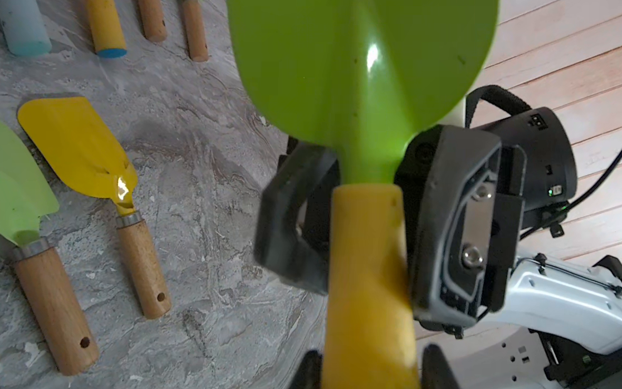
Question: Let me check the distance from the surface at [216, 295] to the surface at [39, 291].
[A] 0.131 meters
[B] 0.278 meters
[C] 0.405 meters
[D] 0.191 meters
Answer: [D]

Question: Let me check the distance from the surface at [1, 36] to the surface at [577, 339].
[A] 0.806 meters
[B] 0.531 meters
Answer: [B]

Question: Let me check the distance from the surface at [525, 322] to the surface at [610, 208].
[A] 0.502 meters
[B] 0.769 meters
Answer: [A]

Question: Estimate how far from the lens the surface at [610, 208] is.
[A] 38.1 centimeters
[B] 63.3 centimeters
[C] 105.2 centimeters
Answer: [B]

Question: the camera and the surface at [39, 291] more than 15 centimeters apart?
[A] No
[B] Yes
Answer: [B]

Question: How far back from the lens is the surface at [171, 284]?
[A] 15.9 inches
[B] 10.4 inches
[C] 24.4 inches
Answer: [A]

